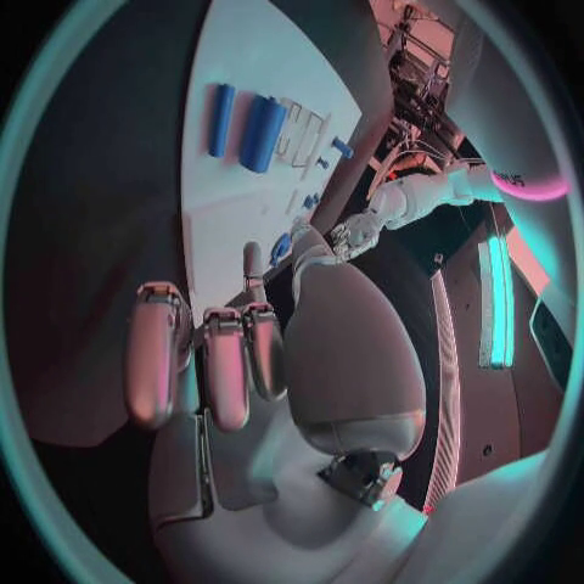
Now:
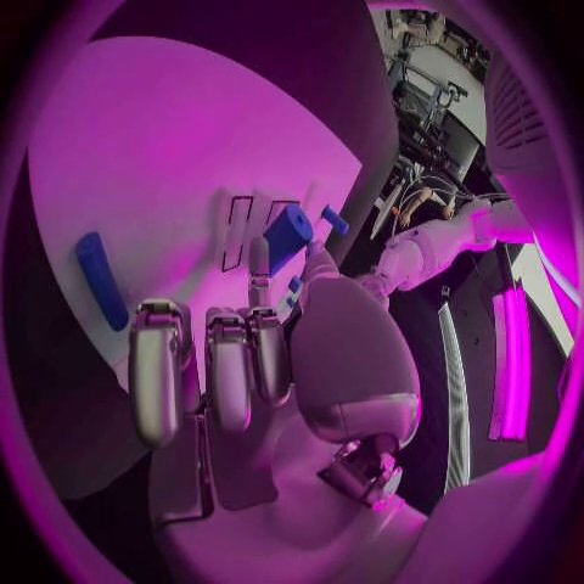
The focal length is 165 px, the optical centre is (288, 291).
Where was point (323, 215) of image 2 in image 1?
[333, 144]
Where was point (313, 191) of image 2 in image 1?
[327, 122]
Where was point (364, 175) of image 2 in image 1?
[363, 124]
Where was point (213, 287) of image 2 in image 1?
[260, 172]
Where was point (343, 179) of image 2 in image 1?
[347, 121]
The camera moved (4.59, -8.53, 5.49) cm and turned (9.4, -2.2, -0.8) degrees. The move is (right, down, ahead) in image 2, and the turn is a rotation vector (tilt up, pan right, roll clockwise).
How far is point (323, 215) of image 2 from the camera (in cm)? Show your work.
Match in image 1: (333, 144)
Lens distortion: too large to triangulate
Estimated depth ≈ 23.9 cm
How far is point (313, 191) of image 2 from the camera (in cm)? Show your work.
Match in image 1: (327, 122)
Lens distortion: too large to triangulate
Estimated depth ≈ 19.1 cm
